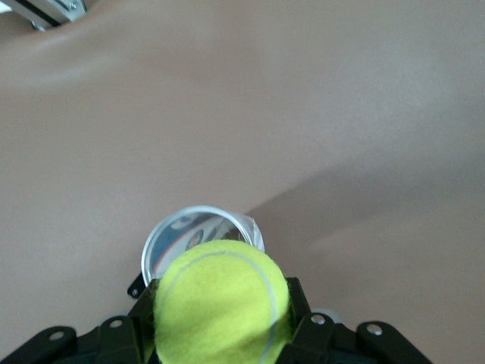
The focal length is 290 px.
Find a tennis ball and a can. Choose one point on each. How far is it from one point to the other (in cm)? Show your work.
Tennis ball: at (221, 307), depth ≈ 11.1 cm
Can: at (194, 225), depth ≈ 17.1 cm
Gap across the image ≈ 3.0 cm
Depth gap = 17.1 − 11.1 = 6.0 cm
Straight-line distance = √(gap across the image² + depth gap²) = √(3.0² + 6.0²) = 6.7 cm
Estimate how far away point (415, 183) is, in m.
0.370
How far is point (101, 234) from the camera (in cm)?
41.2
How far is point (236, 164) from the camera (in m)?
0.392
